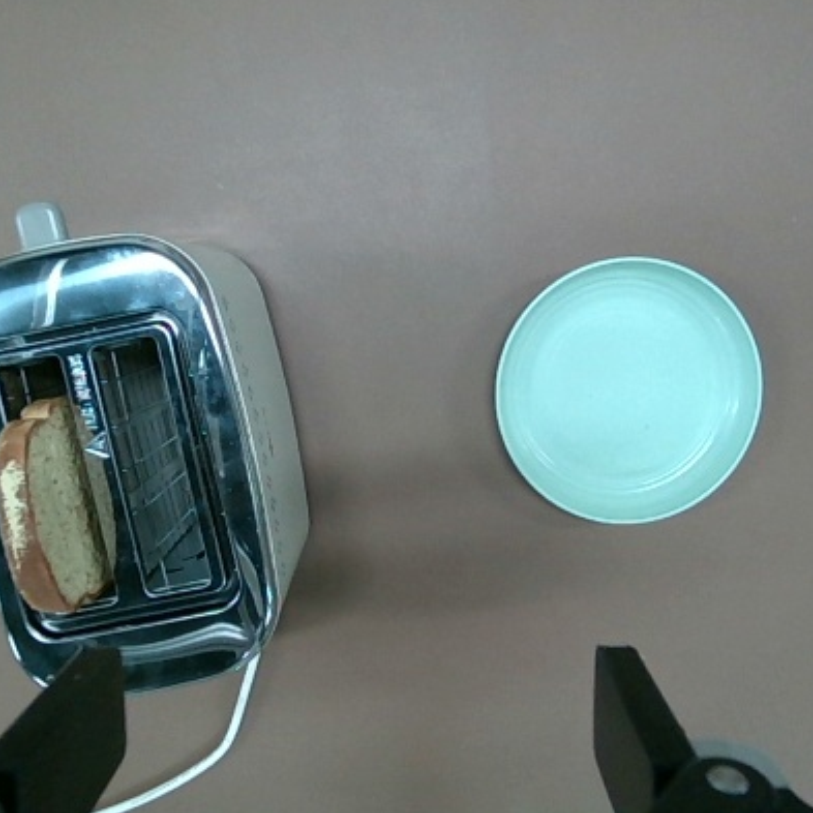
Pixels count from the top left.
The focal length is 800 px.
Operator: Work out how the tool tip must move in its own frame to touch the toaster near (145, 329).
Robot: left by 0.129 m / up by 0.056 m / forward by 0.259 m
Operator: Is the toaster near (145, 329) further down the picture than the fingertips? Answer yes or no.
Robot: no
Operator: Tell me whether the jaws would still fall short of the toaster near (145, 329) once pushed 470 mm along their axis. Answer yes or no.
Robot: no
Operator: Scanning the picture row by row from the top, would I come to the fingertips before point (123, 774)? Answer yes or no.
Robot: yes
